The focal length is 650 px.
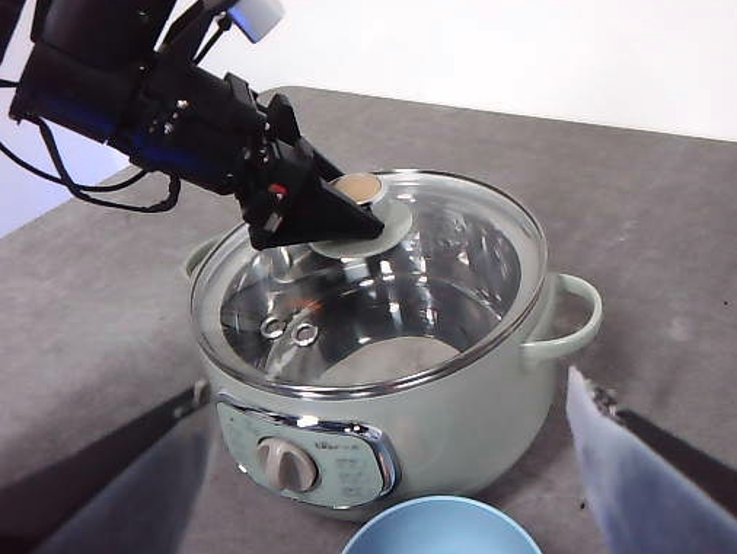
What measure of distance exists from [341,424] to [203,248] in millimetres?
221

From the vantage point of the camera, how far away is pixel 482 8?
0.828 m

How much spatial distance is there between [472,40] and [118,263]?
524mm

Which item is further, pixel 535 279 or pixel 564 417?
pixel 564 417

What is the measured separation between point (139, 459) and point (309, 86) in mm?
1058

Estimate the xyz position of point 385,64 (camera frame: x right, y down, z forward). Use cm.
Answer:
(2.5, -31.2, 96.6)

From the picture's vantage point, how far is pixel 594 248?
62.7 cm

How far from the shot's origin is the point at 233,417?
0.394m

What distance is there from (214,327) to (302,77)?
736 millimetres

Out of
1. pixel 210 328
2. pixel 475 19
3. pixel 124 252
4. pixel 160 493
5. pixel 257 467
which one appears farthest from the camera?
pixel 475 19

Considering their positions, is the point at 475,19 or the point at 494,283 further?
the point at 475,19

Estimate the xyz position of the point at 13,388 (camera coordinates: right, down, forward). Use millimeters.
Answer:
(-320, 101, 612)

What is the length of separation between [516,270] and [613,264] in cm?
21.9

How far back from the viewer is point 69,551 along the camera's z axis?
82mm

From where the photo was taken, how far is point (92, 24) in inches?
12.09

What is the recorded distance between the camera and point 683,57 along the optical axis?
718 millimetres

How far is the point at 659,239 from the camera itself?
2.034ft

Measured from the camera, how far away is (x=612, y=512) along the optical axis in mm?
111

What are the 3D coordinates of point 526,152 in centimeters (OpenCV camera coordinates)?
(19.4, -15.3, 79.7)

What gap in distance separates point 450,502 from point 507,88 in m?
0.638

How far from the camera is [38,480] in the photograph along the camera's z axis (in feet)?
0.296

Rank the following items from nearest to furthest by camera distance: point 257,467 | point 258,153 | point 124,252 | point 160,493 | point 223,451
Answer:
point 160,493, point 258,153, point 257,467, point 223,451, point 124,252

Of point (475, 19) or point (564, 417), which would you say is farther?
point (475, 19)
